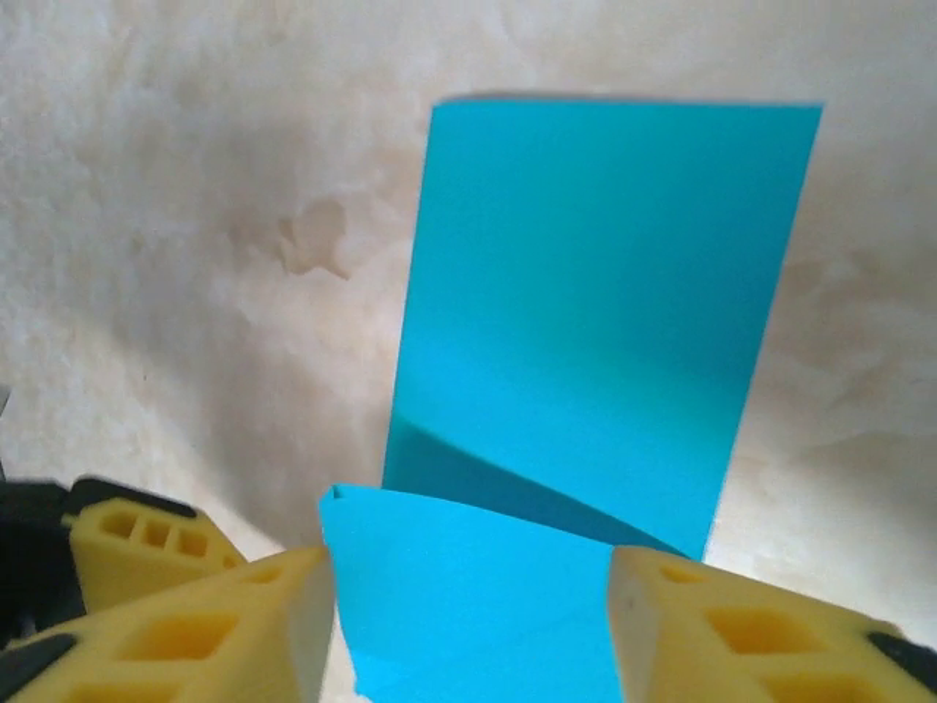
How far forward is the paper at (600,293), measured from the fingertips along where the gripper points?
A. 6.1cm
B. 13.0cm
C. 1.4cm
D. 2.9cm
A. 6.1cm
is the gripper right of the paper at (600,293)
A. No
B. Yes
A. No
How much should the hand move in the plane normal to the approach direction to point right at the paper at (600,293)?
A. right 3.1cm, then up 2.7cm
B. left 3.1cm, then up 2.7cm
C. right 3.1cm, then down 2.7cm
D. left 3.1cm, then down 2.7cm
A. right 3.1cm, then up 2.7cm
